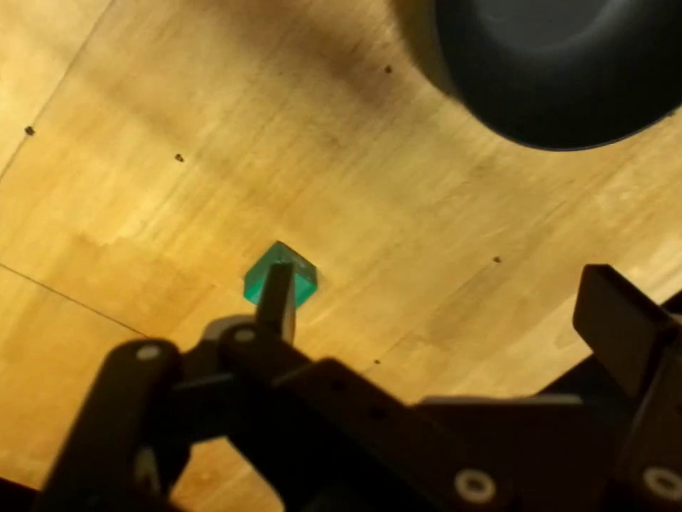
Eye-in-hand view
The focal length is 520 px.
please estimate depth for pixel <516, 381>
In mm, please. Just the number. 505
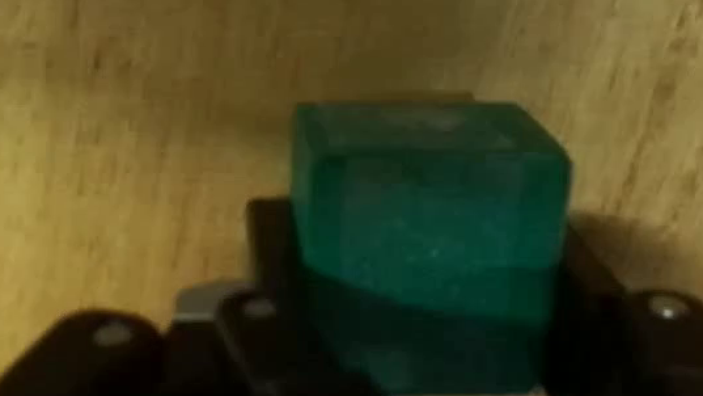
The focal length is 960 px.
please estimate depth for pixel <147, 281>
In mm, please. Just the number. 180
